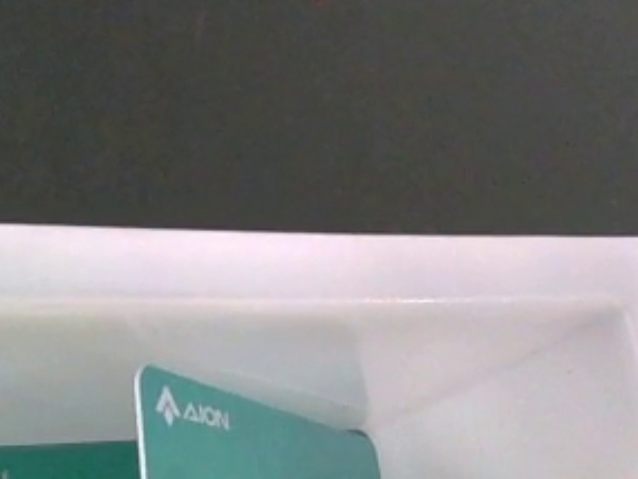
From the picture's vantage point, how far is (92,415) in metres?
0.127

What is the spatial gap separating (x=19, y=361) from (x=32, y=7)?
128 millimetres

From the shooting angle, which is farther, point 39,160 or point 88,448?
point 39,160

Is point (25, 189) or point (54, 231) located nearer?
point (54, 231)

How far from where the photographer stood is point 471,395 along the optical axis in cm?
14.6

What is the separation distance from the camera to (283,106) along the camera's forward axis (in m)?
0.221

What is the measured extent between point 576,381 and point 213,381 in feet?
0.166

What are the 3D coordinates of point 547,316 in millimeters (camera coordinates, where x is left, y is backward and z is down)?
(-30, -122, 11)

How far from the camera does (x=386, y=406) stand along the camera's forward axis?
0.153 m

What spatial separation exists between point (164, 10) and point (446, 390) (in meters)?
0.125

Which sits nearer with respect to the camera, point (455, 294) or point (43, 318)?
point (43, 318)

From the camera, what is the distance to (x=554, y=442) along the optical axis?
0.130m

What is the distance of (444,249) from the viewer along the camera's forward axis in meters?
0.117

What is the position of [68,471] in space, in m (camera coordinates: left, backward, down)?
(0.040, -0.137, 0.037)

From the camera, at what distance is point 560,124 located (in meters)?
0.256

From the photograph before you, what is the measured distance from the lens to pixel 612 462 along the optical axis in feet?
0.399

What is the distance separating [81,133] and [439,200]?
8.9cm
